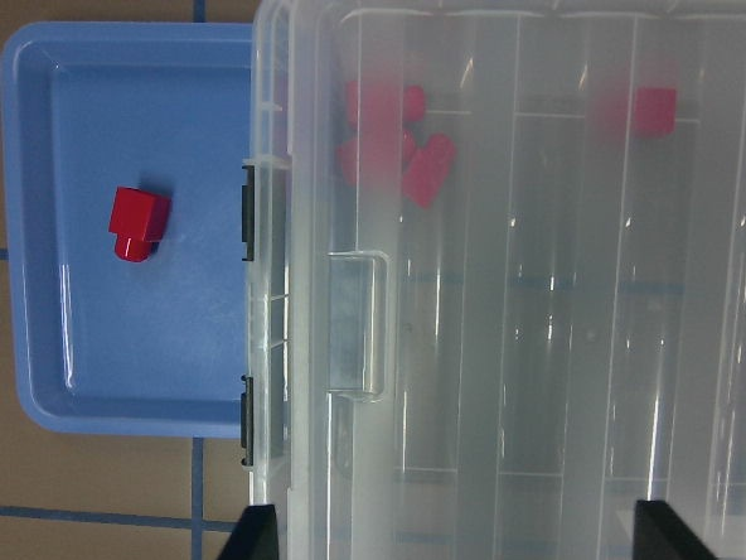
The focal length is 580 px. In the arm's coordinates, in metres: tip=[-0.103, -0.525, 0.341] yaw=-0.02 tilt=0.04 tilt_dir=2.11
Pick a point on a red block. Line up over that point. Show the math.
Red block: at (139, 220)
Going straight down, the gripper lands at: (432, 339)
Error right in the image ≈ -0.232 m
Error up in the image ≈ 0.106 m
Image right, in the arm's axes = (cos(yaw), sin(yaw)) = (cos(-0.02), sin(-0.02)) = (1.000, -0.020)
Image up, in the arm's axes = (-sin(yaw), cos(yaw)) = (0.020, 1.000)
Move = error right × image right + error up × image up = -0.232 × (1.000, -0.020) + 0.106 × (0.020, 1.000) = (-0.230, 0.111) m
Target = tip + move = (-0.103, -0.525) + (-0.230, 0.111) = (-0.333, -0.414) m
Length of the move = √((-0.230)² + 0.111²) = 0.255 m
Lined up before moving (within 0.02 m)? 0.255 ≥ 0.02, so no
